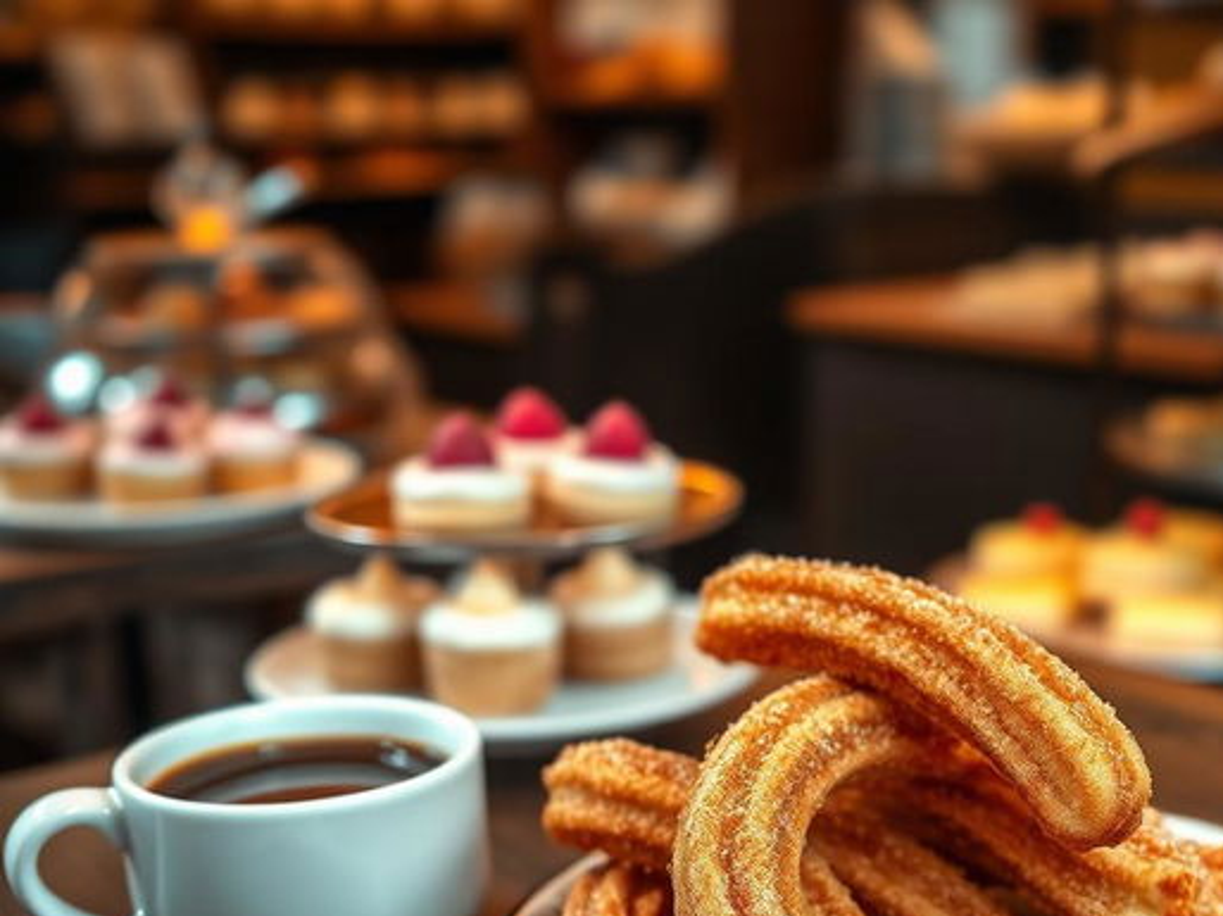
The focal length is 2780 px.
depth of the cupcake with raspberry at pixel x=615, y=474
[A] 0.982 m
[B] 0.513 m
[A] 0.982 m
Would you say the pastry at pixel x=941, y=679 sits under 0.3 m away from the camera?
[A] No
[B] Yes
[A] No
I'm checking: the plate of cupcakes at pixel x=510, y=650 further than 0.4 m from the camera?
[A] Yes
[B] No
[A] Yes
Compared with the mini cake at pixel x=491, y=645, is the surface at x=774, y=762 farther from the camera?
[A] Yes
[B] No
[B] No
